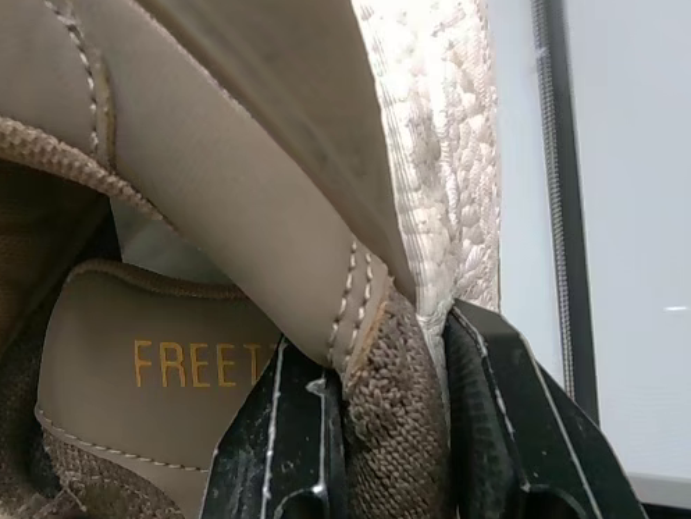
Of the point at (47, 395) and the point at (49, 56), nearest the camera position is the point at (49, 56).
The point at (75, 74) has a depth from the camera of 6.3 centimetres.
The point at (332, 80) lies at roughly 7.2 centimetres from the camera.
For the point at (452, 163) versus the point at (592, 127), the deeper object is the point at (592, 127).
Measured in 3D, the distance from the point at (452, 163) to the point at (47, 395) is 8.6 centimetres.
